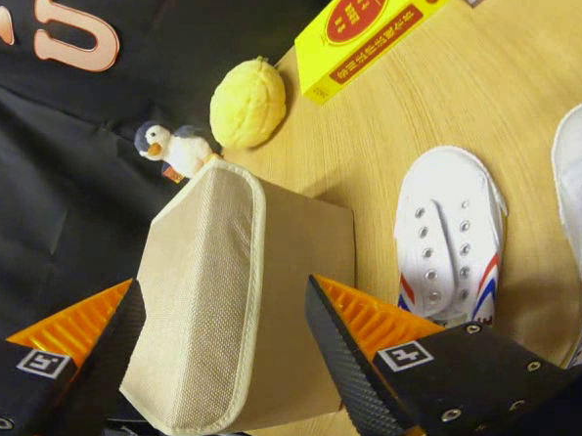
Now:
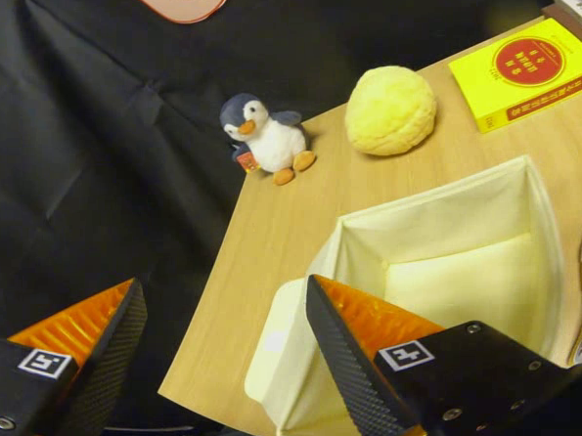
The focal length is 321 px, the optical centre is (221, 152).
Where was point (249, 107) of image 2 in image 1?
[150, 132]
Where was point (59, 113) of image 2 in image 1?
[37, 169]
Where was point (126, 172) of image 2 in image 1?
[107, 201]
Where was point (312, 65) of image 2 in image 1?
[211, 75]
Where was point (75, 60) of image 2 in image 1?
[36, 121]
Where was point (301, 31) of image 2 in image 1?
[186, 50]
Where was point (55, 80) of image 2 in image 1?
[26, 143]
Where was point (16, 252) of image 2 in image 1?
[36, 284]
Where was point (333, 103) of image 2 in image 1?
hidden
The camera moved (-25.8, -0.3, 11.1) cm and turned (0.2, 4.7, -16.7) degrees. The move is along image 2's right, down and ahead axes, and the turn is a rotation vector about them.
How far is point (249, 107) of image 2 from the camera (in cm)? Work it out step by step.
Same point in image 1: (150, 132)
Lens distortion: too large to triangulate
Estimated depth ≈ 62.6 cm
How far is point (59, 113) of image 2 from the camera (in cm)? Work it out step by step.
Same point in image 1: (37, 169)
Lens distortion: too large to triangulate
Estimated depth ≈ 85.0 cm
